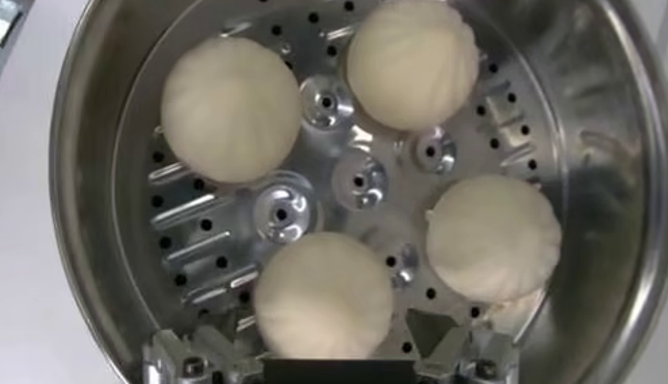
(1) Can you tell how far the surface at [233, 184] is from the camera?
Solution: 253 mm
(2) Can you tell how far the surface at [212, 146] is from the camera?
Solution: 220 mm
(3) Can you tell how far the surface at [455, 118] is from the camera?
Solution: 286 mm
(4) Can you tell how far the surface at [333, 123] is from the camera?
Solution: 267 mm
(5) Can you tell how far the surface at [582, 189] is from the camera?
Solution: 266 mm
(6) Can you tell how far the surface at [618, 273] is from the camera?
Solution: 228 mm
